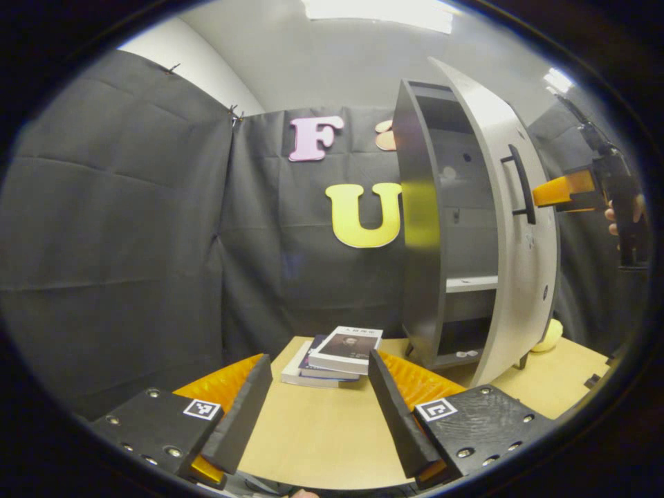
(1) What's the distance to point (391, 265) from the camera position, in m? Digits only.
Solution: 0.942
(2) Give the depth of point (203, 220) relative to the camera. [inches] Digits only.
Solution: 34.4
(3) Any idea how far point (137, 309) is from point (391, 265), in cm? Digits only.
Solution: 101.1
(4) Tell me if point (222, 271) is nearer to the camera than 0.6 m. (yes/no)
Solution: no
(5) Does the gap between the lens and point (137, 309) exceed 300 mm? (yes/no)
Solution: yes
